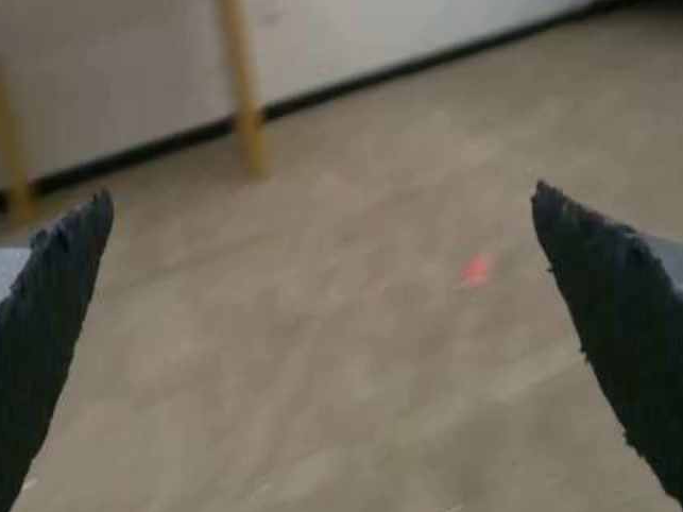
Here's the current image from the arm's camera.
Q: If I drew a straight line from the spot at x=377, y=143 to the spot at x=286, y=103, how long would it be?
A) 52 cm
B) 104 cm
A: A) 52 cm
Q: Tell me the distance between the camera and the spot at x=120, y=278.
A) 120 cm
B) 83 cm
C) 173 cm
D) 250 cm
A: A) 120 cm
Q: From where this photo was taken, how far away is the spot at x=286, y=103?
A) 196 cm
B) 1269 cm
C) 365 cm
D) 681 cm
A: A) 196 cm
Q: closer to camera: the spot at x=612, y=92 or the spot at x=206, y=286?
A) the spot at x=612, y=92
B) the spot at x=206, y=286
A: B) the spot at x=206, y=286
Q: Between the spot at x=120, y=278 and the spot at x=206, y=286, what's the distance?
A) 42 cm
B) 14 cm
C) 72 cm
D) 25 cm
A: D) 25 cm
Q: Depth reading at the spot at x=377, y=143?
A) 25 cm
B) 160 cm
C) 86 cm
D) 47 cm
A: B) 160 cm
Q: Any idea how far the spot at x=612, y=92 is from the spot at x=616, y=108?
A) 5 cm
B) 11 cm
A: B) 11 cm
